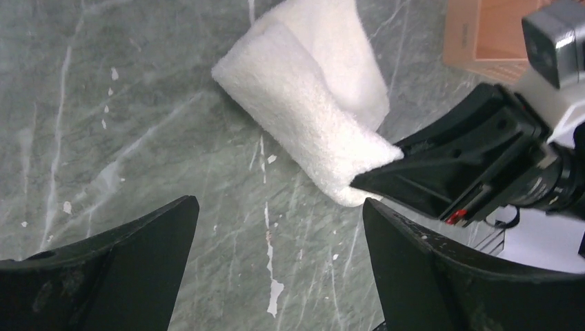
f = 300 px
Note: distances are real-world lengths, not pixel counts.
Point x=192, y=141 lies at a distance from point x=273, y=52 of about 83mm.
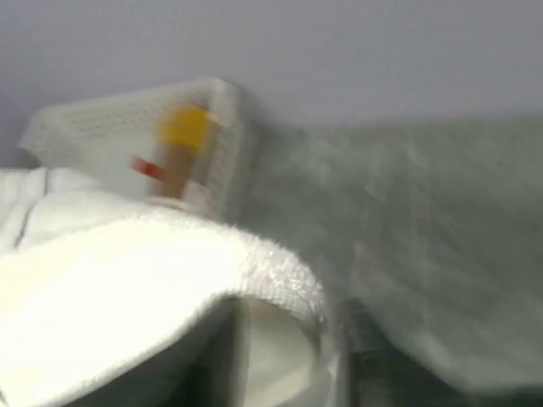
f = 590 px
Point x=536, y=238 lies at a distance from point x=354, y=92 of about 251mm.
